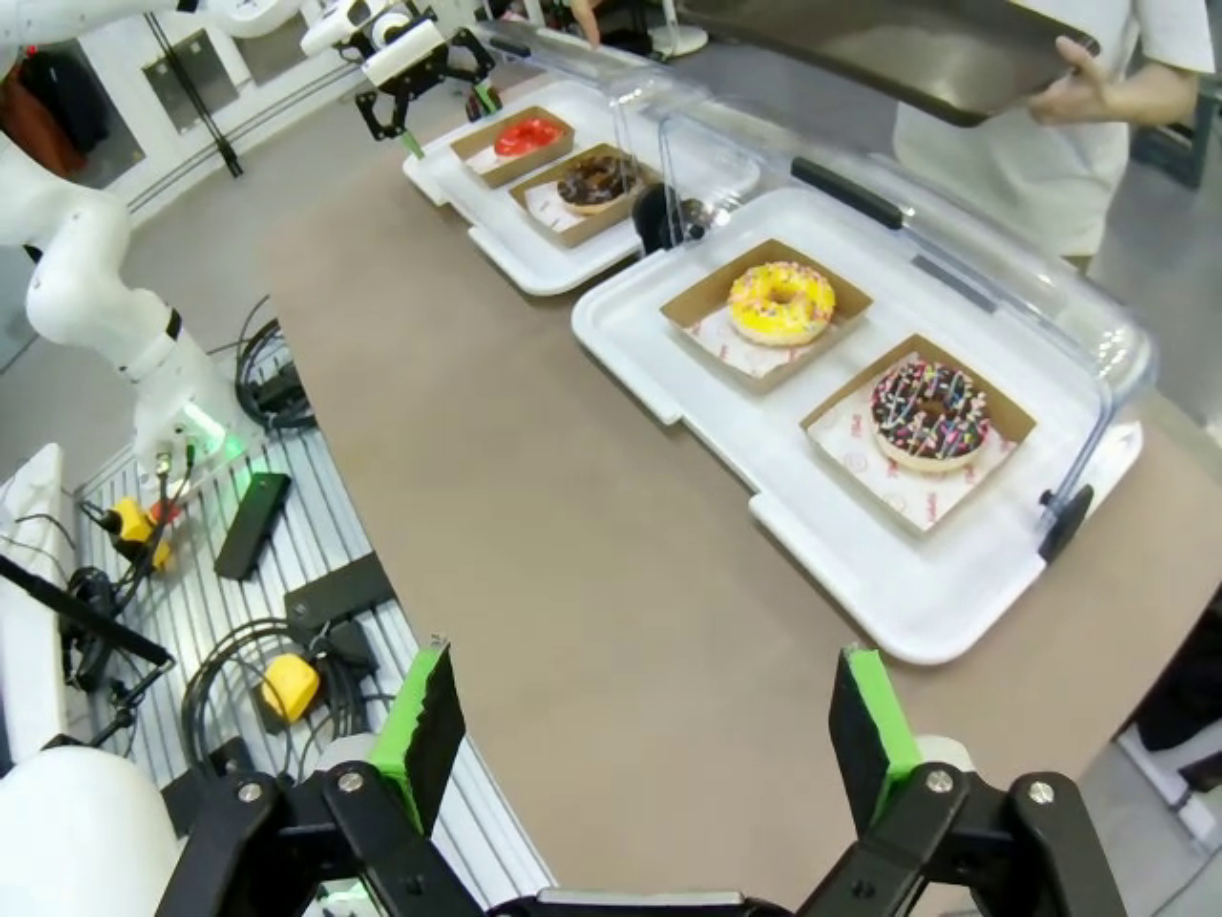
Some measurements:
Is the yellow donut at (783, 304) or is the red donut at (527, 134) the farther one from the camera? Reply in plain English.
The red donut is farther.
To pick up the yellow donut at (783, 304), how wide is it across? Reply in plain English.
That'd be about 3.6 in.
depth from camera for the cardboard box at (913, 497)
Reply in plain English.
18.8 in from the camera.
